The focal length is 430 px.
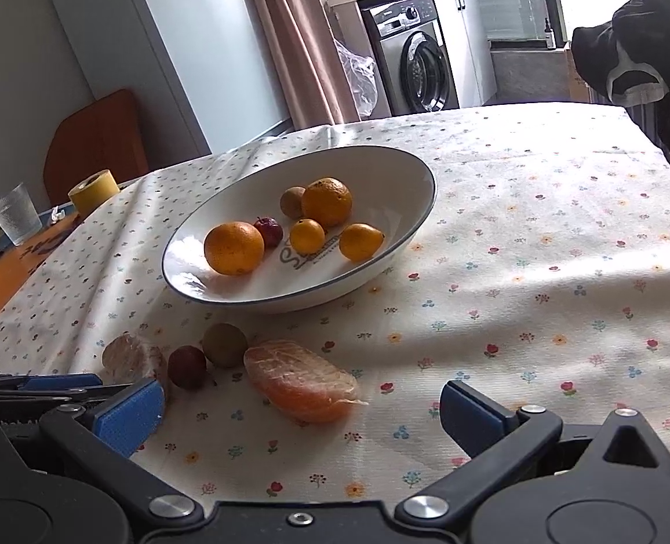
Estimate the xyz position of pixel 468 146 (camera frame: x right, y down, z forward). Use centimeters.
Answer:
(13.4, -12.5, 40.7)

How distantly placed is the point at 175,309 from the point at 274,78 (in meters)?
1.112

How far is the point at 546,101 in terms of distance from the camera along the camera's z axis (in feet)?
7.732

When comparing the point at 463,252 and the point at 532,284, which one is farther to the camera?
the point at 463,252

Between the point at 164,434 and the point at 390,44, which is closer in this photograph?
the point at 164,434

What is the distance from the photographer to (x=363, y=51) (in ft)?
5.021

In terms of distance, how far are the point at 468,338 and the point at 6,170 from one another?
4.791ft

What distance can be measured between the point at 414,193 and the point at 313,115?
1.115 metres

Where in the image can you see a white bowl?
(408, 210)

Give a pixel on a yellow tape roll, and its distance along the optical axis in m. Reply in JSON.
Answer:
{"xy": [93, 189], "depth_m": 0.589}

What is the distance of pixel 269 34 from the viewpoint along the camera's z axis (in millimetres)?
1155

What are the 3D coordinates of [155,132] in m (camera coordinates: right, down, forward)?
(-0.526, -0.418, 1.159)

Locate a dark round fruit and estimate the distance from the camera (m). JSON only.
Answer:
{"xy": [187, 367], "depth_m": 0.236}

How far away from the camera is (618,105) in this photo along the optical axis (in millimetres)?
899

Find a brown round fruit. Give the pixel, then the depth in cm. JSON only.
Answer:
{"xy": [225, 344], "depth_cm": 24.5}

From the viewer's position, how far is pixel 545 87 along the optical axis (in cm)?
230.1

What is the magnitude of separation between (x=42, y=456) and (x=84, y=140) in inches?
53.94

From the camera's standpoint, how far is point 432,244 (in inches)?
11.62

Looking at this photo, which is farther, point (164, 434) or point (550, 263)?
point (550, 263)

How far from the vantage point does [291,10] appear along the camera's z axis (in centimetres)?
114.1

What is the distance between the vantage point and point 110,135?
43.71 inches
